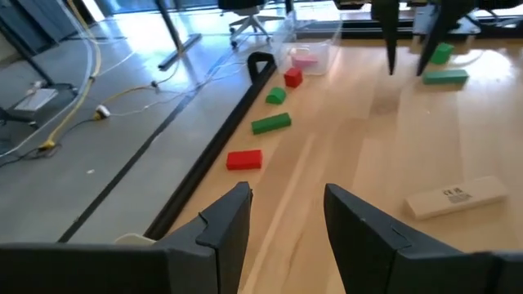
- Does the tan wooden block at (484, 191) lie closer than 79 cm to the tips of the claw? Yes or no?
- yes
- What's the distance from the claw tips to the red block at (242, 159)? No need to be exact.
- Estimated at 14 in.
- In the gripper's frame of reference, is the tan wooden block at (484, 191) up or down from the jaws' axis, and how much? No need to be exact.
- It's 4 in down in the gripper's frame.
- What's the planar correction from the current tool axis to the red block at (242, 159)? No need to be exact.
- Shift 2 in left and 5 in down.
